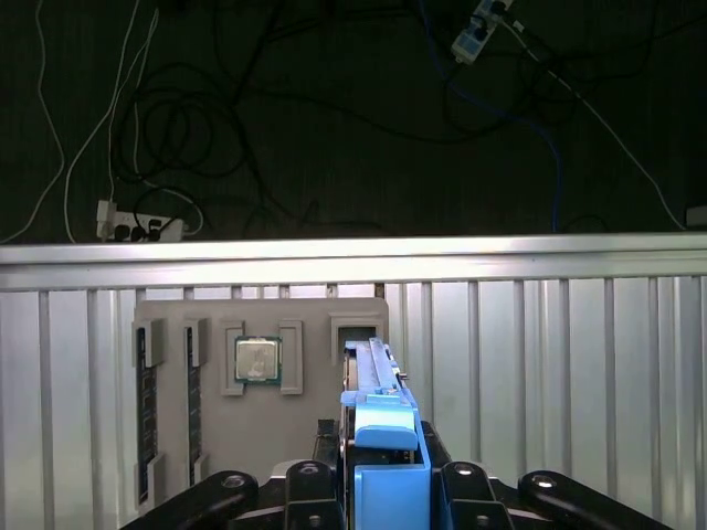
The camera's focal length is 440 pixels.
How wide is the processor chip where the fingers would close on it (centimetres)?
Approximately 3.7 cm.

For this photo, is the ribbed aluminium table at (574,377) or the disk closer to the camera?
The disk.

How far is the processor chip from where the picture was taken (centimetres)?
Approximately 34.5 cm.

